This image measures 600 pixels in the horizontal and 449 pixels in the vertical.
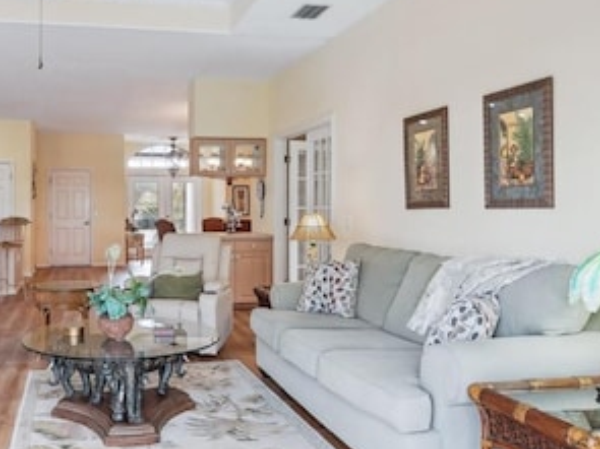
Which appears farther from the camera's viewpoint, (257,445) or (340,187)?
(340,187)

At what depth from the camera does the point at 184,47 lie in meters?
5.78

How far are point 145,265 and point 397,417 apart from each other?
1077cm

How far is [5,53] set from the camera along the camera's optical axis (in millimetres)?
5645

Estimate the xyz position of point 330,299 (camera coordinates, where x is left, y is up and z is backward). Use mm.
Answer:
(-178, -513, -4347)

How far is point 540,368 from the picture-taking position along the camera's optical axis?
9.13ft

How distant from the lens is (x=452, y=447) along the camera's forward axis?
9.04 feet

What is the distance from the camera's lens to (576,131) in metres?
3.28

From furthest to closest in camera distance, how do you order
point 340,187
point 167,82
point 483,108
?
1. point 167,82
2. point 340,187
3. point 483,108

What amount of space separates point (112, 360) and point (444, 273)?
187cm

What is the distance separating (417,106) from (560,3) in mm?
1325

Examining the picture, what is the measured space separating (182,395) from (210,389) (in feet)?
1.60

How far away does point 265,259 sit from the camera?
24.1 feet

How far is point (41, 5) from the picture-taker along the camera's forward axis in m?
4.75

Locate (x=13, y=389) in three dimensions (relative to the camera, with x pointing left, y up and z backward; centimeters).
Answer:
(197, -113, -396)

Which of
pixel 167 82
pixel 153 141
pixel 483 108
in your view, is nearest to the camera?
pixel 483 108

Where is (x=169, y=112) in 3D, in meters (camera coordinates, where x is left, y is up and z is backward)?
(2.11, 1.80, -9.61)

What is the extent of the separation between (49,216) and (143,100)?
436 centimetres

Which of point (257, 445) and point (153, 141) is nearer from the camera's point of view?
point (257, 445)

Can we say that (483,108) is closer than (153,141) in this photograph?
Yes

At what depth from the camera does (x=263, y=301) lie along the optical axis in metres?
6.55

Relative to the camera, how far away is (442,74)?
4266 millimetres

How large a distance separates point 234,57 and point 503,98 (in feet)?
10.8
